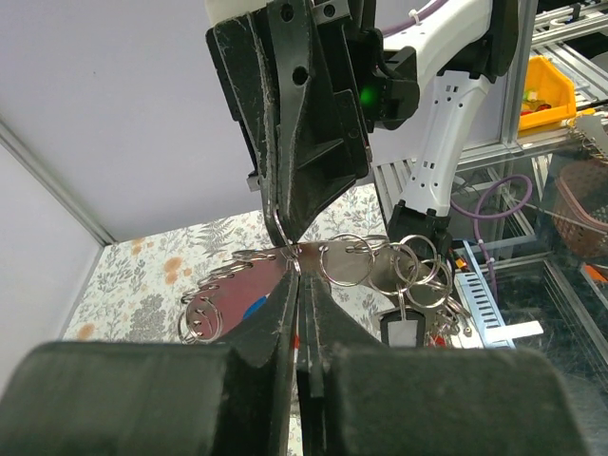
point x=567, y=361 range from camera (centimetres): 48.6
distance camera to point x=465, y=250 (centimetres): 65.3
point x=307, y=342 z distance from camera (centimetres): 7.8
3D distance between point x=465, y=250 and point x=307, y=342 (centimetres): 64.0
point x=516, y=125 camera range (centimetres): 78.4
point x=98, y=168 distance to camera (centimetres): 85.1
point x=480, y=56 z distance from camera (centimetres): 46.2
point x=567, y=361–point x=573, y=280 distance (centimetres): 13.6
